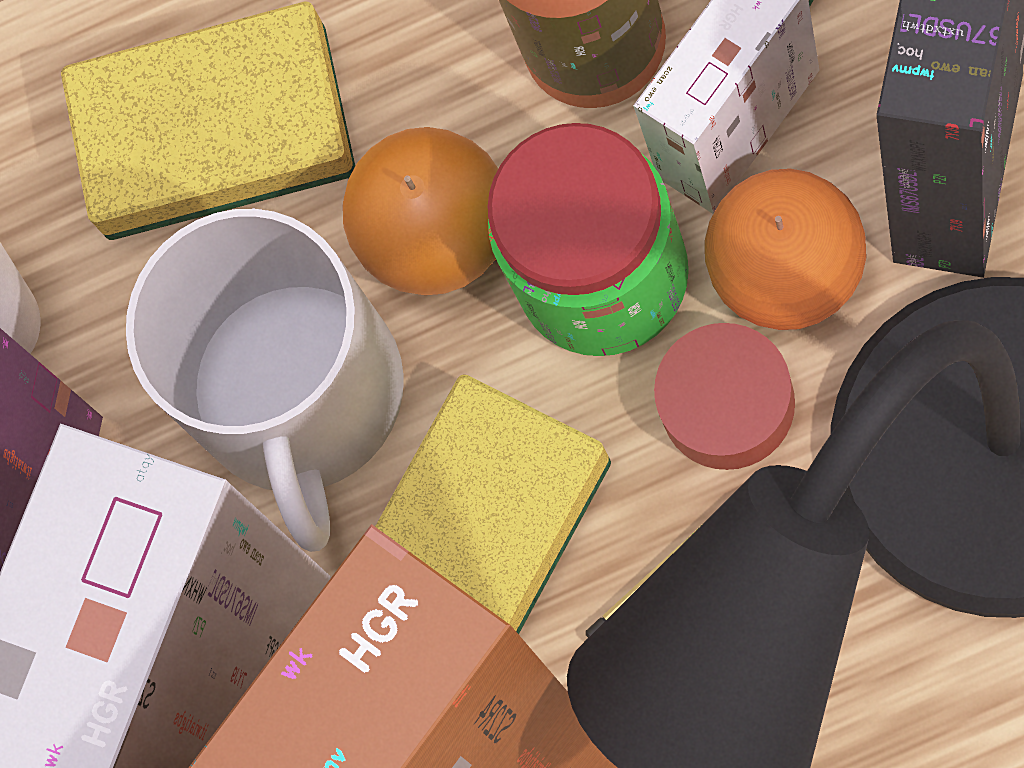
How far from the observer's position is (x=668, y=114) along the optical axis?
1.134 meters

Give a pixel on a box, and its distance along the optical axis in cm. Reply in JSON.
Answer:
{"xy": [726, 93], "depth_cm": 113.3}

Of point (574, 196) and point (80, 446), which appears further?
point (574, 196)

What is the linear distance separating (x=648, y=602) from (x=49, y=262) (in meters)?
0.412

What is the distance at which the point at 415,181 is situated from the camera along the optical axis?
117.1 centimetres

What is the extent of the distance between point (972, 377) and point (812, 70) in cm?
14.4

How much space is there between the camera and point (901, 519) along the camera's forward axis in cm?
115.2

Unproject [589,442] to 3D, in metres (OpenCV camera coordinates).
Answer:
(0.030, 0.022, 1.168)

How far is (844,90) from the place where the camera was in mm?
1218

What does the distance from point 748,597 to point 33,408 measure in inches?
13.92

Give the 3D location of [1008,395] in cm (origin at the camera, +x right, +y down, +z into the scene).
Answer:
(17.2, 0.4, 105.6)

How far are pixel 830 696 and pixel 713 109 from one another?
0.227m

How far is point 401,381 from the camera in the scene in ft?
3.973

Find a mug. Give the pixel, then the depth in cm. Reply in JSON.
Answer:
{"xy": [263, 351], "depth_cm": 122.3}

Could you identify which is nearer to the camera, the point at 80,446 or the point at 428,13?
the point at 80,446

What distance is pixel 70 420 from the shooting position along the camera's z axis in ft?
3.910

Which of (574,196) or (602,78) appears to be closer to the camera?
(574,196)

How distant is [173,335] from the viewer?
118.6 cm

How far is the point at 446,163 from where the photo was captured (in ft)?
3.852
